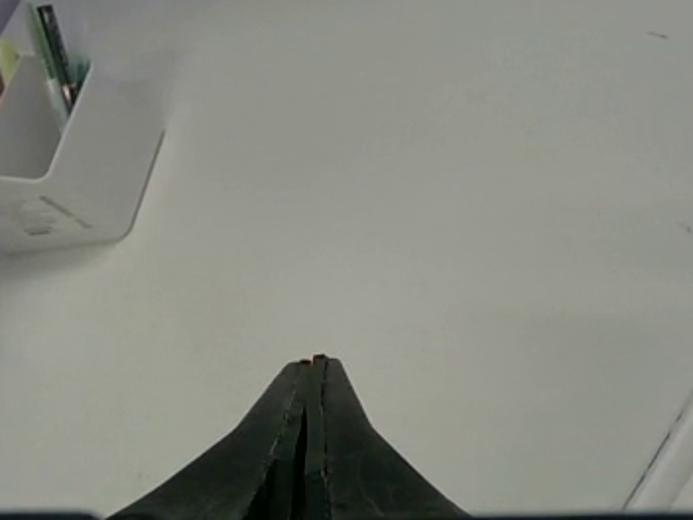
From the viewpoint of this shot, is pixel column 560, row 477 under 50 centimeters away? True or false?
True.

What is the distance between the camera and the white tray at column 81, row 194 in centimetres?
Somewhere near 47.1 centimeters.

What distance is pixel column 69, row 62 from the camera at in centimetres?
It's roughly 48.6 centimeters from the lens.

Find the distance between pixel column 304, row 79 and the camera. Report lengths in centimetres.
It's 48.6 centimeters away.

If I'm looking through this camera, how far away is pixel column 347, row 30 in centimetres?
About 48.7 centimeters.

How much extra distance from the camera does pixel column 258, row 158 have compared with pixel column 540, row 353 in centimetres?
About 15.2 centimeters.

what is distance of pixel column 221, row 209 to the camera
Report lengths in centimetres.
Depth: 46.5 centimeters.

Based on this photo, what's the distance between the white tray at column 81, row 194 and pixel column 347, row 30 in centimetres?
They're about 19.2 centimeters apart.

